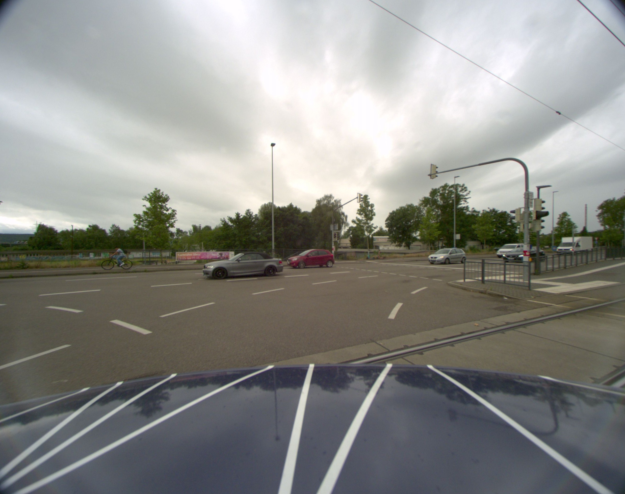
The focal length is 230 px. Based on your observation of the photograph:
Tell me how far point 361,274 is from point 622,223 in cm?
9069

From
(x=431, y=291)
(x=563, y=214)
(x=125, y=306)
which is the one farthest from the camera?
(x=563, y=214)

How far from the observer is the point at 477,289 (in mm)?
8340

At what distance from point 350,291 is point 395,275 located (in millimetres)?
6092

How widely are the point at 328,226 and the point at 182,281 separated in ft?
149

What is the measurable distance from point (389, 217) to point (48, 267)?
220 feet

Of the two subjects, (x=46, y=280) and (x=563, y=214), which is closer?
(x=46, y=280)

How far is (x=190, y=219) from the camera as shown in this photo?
2243 centimetres

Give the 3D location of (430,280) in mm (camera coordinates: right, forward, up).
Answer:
(5947, 11536, -1688)

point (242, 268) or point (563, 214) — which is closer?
point (242, 268)

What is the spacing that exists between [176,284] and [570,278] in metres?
19.2

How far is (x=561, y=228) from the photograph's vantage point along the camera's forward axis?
4988 cm

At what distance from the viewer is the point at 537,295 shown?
7593 mm

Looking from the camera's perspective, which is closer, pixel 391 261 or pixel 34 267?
pixel 34 267

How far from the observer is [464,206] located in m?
57.2

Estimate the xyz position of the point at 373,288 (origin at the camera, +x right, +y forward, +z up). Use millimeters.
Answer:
(2490, 9356, -1692)

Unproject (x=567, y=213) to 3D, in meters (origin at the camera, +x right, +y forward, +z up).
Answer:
(54.11, 48.98, 7.02)

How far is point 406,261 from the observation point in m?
25.7

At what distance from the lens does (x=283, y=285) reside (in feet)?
33.7

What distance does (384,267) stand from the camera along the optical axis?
62.3ft

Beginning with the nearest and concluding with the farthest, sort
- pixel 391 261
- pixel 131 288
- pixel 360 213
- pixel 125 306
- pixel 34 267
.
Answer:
pixel 125 306 < pixel 131 288 < pixel 34 267 < pixel 391 261 < pixel 360 213

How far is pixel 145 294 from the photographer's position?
27.7 ft

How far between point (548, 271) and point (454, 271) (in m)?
4.52
